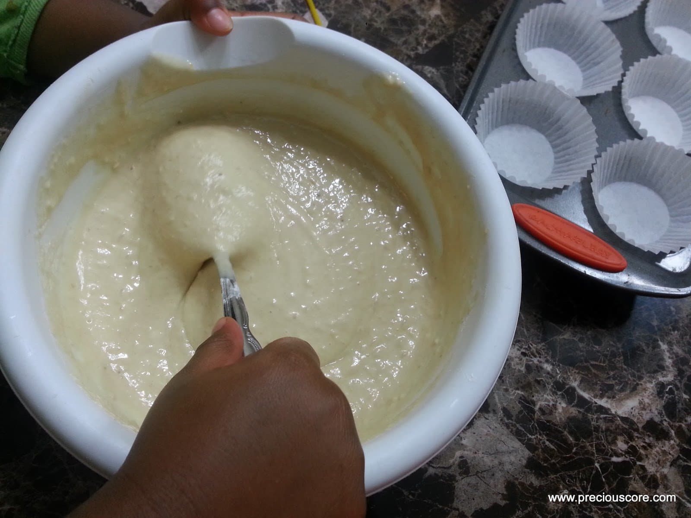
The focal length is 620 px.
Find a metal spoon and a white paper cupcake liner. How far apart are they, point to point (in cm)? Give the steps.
Metal spoon: at (235, 303), depth: about 28.3 cm
White paper cupcake liner: at (536, 134), depth: about 40.1 cm
Gap across the image: about 20.2 cm
Depth gap = 40.1 - 28.3 = 11.8 cm
Straight-line distance = sqrt(gap across the image^2 + depth gap^2) = sqrt(20.2^2 + 11.8^2) = 23.4 cm
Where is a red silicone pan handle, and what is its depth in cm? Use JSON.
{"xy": [568, 239], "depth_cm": 33.4}
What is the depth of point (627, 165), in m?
0.396
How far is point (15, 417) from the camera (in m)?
0.292
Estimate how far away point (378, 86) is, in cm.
30.1
